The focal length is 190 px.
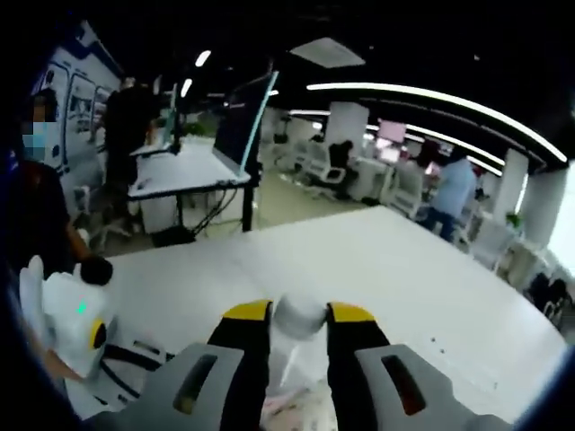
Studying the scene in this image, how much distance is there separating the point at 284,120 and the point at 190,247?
5.189m

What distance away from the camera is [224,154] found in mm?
485

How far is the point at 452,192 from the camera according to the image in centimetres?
173.8

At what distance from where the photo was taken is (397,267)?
1.448 feet

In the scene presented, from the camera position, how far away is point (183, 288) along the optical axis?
27.5 centimetres

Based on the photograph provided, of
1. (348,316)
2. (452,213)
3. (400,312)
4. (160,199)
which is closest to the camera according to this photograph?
(348,316)

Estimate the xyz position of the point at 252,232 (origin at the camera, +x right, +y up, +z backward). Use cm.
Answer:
(-11.6, -3.4, -48.5)

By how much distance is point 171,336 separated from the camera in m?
0.188

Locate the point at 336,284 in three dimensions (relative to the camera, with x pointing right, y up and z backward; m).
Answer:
(0.080, -0.131, -0.363)

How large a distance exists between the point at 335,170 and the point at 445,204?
171.4cm

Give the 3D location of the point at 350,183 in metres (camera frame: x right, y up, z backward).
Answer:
(0.974, 0.643, -3.315)

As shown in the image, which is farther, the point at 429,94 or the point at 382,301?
the point at 429,94

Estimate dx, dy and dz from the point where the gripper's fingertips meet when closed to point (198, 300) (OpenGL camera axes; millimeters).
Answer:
(-174, -78, -135)

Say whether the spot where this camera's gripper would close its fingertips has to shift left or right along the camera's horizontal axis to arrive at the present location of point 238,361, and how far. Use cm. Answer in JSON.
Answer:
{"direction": "left", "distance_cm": 3.2}

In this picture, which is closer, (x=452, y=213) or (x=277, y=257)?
(x=277, y=257)

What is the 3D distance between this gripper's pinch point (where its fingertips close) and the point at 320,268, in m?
0.279

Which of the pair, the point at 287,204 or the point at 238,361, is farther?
the point at 287,204

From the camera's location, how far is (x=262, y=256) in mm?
407

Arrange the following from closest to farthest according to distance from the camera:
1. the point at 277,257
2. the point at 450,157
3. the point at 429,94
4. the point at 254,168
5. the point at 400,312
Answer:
the point at 400,312 < the point at 277,257 < the point at 254,168 < the point at 450,157 < the point at 429,94

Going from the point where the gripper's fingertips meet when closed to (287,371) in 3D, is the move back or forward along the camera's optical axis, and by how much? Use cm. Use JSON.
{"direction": "forward", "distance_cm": 6.0}

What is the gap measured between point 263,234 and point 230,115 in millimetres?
383

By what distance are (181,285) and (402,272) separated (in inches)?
19.50

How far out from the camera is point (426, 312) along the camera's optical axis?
0.301 m

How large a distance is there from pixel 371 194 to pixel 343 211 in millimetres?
1028

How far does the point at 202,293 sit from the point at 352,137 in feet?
16.369

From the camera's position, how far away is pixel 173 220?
146.9 centimetres

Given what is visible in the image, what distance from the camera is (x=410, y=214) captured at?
2.129 meters
